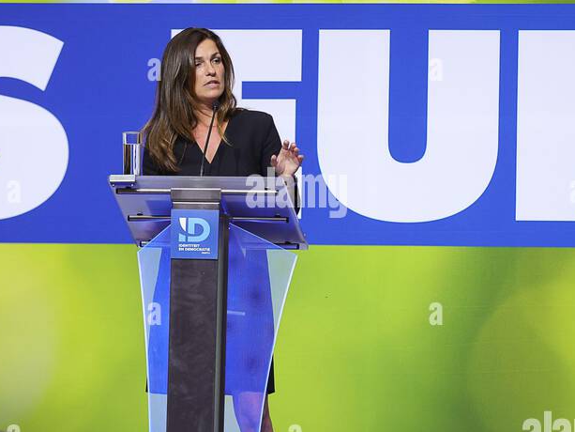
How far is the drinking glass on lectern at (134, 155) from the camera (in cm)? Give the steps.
Opposite edges: (132, 131), (132, 175)
Real span ≈ 13.0 cm
Span in the image = 175 - 131 = 44 px
Focal length ≈ 2610 px
Distance from the camera = focal length · real span / span in the image = 2610 · 13.0 / 44 = 771.1 cm
